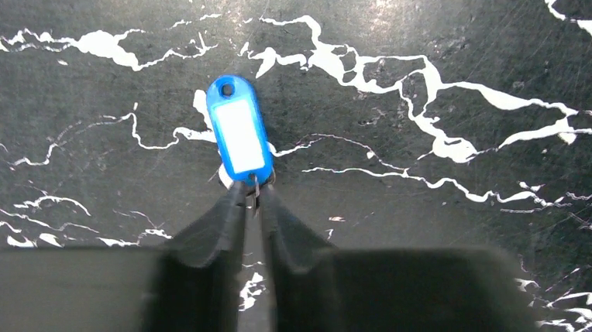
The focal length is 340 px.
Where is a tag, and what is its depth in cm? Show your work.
Position in the image: (239, 131)
Edge pixels: (228, 75), (250, 185)
Size in the image = sqrt((250 - 228)^2 + (185 - 75)^2) = 112 px
True size: about 4.9 cm
Distance = focal length * true size / size in the image = 340 * 4.9 / 112 = 14.9 cm
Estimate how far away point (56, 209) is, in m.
0.174
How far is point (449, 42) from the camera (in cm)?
13.8
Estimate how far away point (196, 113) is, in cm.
15.4
